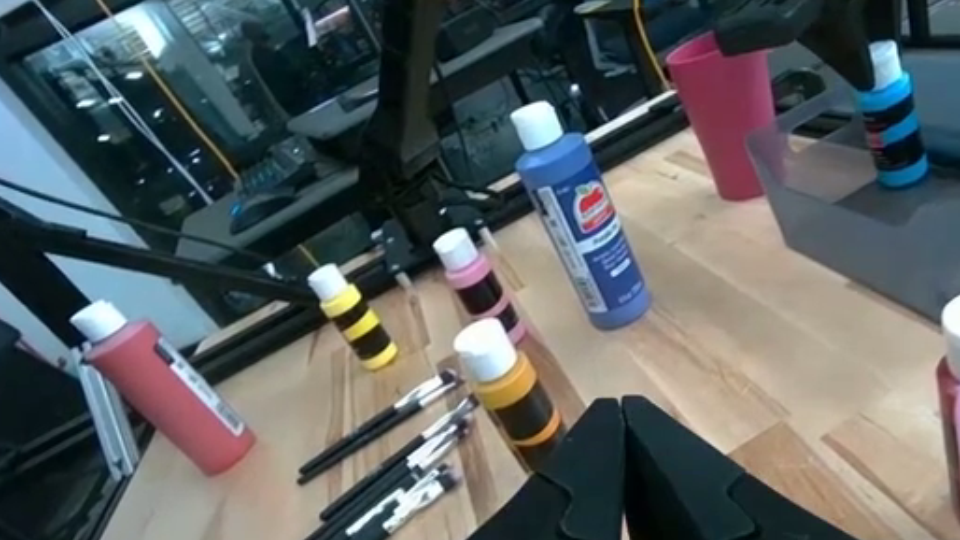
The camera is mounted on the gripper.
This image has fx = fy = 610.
lateral correction for the red cup at column 721, row 83: Right
lateral correction for the blue bottle at column 555, row 165: Left
gripper-frame vertical shift to the red cup at column 721, row 83: 6 cm up
vertical aim offset for the blue bottle at column 555, row 165, gripper frame: 1 cm up
